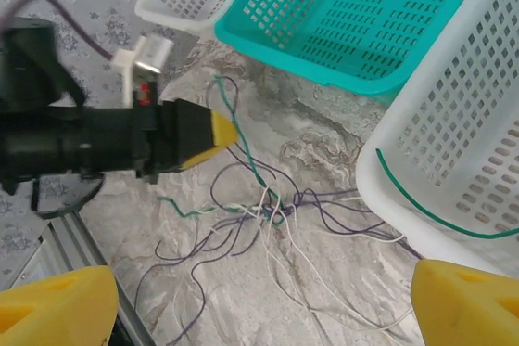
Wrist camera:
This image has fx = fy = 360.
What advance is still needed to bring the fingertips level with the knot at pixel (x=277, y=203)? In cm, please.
26.9 cm.
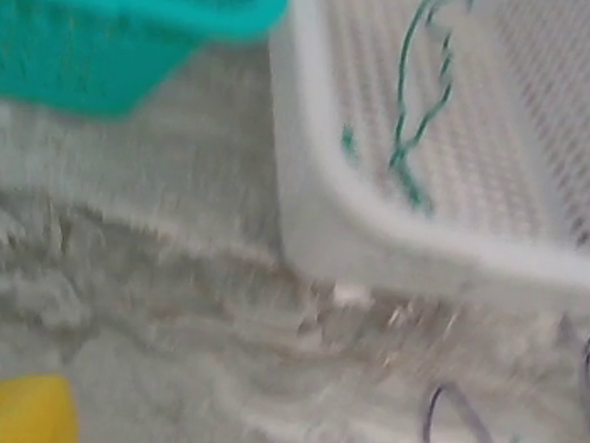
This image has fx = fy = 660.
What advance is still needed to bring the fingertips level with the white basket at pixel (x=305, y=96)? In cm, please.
14.5 cm.
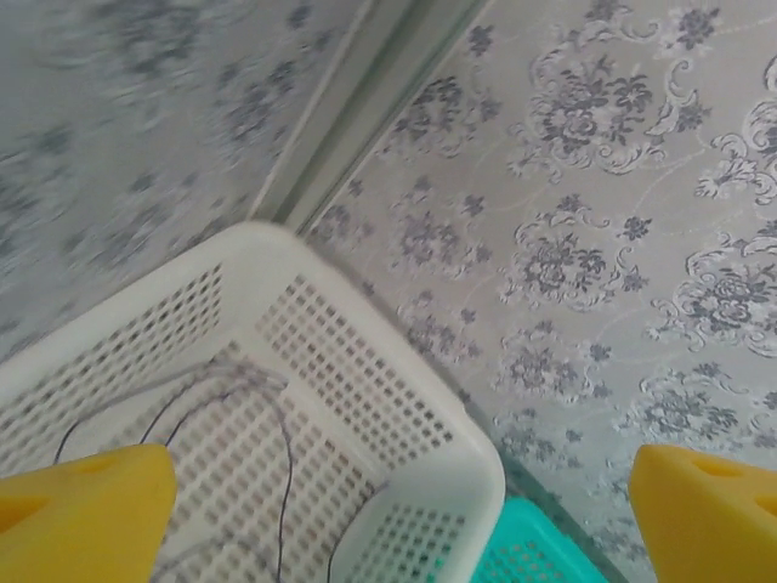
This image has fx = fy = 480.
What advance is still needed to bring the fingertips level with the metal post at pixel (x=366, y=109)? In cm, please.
19.8 cm.
